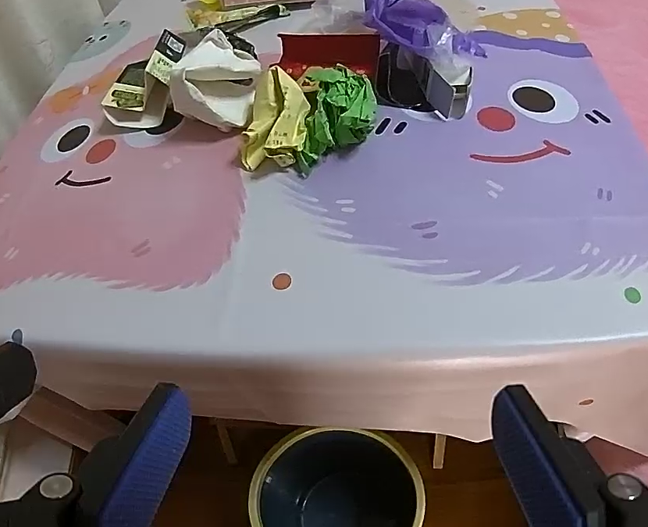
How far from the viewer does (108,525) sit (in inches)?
2.99

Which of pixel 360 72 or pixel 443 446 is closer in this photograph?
pixel 360 72

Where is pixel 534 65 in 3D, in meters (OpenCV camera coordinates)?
(0.217, -0.205, 0.431)

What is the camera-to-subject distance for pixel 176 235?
366 mm

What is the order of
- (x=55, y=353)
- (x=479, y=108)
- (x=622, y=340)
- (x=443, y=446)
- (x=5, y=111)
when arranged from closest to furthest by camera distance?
(x=622, y=340) < (x=55, y=353) < (x=479, y=108) < (x=5, y=111) < (x=443, y=446)

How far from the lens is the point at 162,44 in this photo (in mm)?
447

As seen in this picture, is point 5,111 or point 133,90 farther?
point 5,111

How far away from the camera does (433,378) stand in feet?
0.92

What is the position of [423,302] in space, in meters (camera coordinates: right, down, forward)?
(0.063, 0.025, 0.300)

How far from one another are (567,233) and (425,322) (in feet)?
0.41

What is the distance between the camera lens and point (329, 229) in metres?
0.34

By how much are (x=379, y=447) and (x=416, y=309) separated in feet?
1.59

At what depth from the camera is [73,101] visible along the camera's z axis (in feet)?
1.75

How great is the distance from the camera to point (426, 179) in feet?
1.17

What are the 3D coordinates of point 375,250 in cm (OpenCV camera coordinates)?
(3.5, -0.9, 32.8)

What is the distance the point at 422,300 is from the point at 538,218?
11.0 cm

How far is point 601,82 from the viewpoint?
405 mm

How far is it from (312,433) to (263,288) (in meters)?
0.41

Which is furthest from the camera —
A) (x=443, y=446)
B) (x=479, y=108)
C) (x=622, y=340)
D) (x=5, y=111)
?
(x=443, y=446)

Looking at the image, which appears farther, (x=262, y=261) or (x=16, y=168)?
(x=16, y=168)

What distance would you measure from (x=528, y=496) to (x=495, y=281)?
22.0 cm

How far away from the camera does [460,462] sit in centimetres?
83.3

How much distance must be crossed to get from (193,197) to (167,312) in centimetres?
10.8
